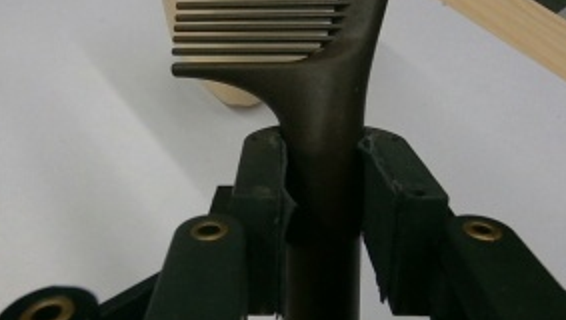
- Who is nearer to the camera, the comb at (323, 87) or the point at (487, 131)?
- The comb at (323, 87).
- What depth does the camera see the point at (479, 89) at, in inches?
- 12.0 inches.
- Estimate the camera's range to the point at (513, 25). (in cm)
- 37.6 centimetres.
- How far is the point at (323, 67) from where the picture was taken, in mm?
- 85 millimetres.
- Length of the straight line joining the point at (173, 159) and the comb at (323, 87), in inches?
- 7.7 inches.
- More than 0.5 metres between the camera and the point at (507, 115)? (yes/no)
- No.
